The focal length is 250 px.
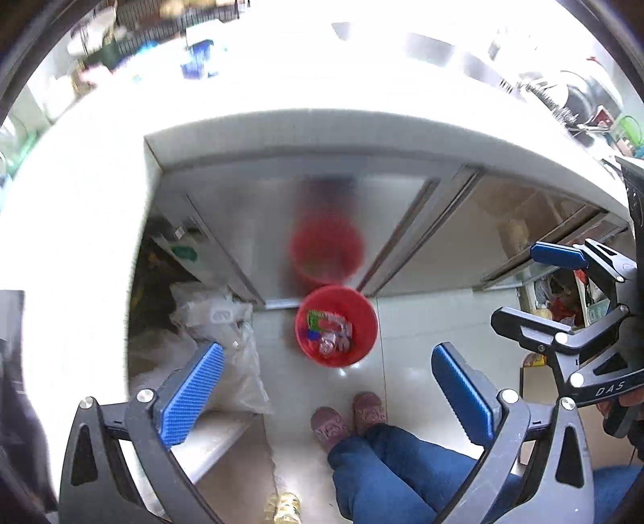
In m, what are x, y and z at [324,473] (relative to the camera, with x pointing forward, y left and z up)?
(0.678, 0.004, -0.749)

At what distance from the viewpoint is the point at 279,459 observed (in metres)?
0.693

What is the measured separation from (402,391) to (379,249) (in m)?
0.620

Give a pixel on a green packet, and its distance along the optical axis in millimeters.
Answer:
[316, 318], 770 millimeters

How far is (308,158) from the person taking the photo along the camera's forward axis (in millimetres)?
218

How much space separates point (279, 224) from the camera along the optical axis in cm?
34.5

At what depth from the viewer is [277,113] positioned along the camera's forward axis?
6.25 inches

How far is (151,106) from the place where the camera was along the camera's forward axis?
5.78 inches

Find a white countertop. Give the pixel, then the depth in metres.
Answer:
[281, 96], 0.148 metres

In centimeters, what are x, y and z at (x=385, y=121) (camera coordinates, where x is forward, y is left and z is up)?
(17.4, -5.0, 12.3)

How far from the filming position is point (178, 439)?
61mm

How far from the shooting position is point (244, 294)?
0.679 meters

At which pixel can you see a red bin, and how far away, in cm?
[364, 331], 72.3 cm

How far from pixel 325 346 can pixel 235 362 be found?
0.957ft

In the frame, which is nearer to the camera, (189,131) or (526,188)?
(189,131)

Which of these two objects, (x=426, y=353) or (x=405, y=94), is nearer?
(x=405, y=94)

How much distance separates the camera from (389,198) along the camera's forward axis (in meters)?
0.305

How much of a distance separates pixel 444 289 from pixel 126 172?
1026 mm

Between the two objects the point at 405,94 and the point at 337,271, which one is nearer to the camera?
the point at 405,94

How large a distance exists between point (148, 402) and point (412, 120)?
244 millimetres
